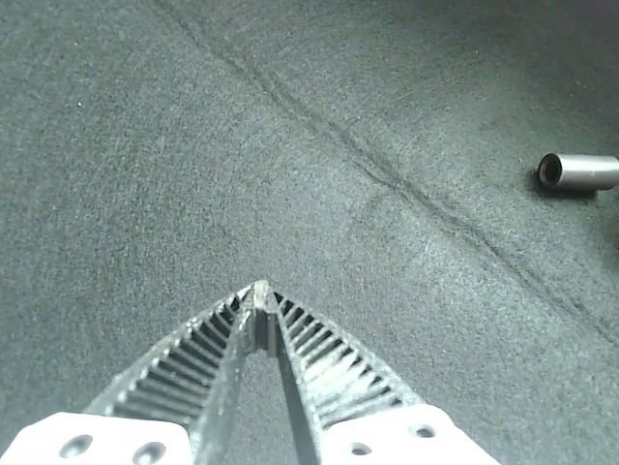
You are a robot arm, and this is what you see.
From the look of it, the point at x=414, y=316 is 177mm from the camera.
The distance from the camera to the point at x=16, y=18 is 209mm.
The estimated depth of the point at x=74, y=66 from the camera is 203mm.
The range from the camera to the point at x=601, y=278 is 201mm.
From where the picture was taken, the point at x=132, y=384 is about 84mm away.
In camera coordinates, the point at x=66, y=409 has a depth of 146mm.
